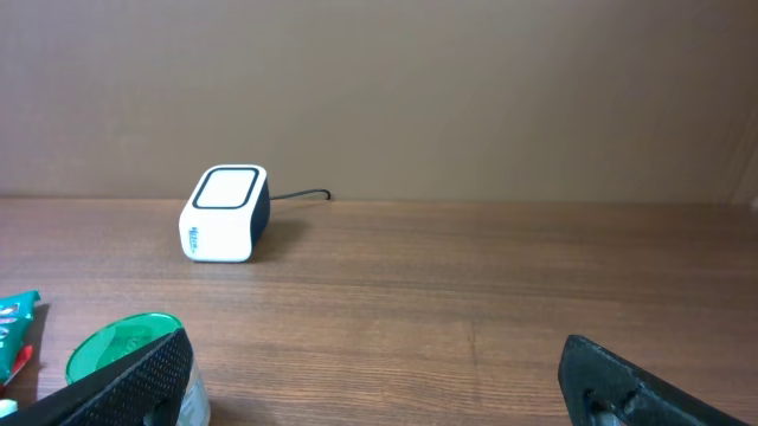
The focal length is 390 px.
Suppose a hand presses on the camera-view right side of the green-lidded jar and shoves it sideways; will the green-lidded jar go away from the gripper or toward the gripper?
away from the gripper
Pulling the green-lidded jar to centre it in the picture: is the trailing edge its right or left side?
left
